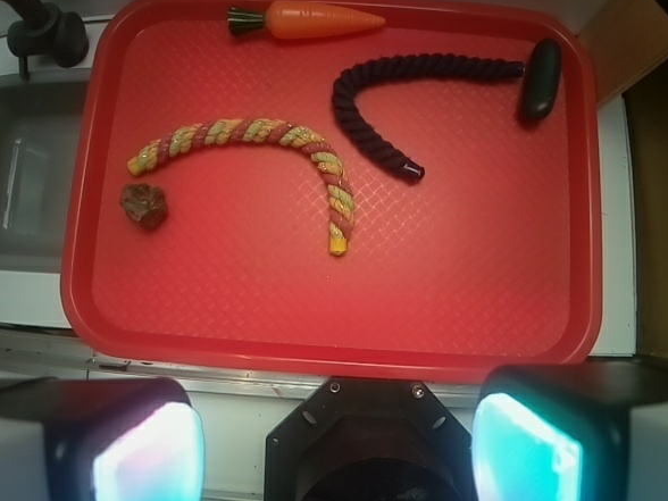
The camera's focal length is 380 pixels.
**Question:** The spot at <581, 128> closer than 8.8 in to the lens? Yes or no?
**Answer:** No.

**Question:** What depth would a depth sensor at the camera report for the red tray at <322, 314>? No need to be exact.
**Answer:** Looks like 11 in.

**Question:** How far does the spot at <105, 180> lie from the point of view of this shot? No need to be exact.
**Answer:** Approximately 12 in.

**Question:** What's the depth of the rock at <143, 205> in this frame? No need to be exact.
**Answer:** Around 11 in.

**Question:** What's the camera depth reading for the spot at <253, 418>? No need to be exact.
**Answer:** Its depth is about 11 in.

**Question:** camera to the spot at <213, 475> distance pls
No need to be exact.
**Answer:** Its depth is about 11 in.

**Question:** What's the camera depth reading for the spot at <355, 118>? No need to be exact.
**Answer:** Approximately 11 in.

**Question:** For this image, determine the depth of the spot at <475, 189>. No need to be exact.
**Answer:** 12 in, roughly.

